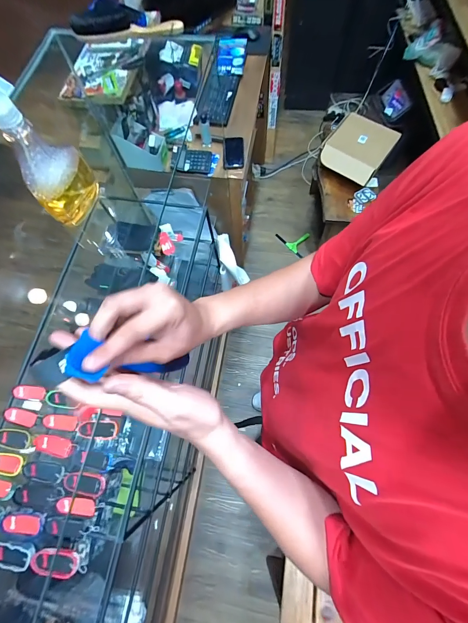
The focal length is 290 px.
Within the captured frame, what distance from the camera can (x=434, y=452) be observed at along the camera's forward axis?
0.185m

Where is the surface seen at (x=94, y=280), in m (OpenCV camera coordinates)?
(-0.432, -0.097, 0.906)

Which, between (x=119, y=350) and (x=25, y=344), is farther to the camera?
(x=25, y=344)

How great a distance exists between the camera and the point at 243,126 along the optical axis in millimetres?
1199

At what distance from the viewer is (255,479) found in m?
0.295

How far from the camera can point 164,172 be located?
1057 millimetres

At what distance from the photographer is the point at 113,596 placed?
2.584 ft

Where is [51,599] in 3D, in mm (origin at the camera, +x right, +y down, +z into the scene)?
(-475, 752, 773)

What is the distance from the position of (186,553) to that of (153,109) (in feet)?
6.095

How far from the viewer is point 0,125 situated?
1.127 ft

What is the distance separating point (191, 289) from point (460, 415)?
3.956 feet

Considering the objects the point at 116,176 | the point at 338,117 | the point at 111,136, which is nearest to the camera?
the point at 111,136

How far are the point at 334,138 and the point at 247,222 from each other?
682mm

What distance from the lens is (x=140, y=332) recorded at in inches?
9.94

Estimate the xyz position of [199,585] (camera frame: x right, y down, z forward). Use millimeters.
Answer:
(-145, 1164, 1255)

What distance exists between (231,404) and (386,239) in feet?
4.466

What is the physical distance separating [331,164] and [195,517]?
5.657 ft

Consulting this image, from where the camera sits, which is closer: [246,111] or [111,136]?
[111,136]

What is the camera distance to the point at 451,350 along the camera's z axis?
0.183m

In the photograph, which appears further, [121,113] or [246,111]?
[246,111]

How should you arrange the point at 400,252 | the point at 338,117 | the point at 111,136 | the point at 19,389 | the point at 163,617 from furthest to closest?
1. the point at 338,117
2. the point at 163,617
3. the point at 111,136
4. the point at 19,389
5. the point at 400,252

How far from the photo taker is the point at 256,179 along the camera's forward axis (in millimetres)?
1942

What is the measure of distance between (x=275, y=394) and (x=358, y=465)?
0.821ft
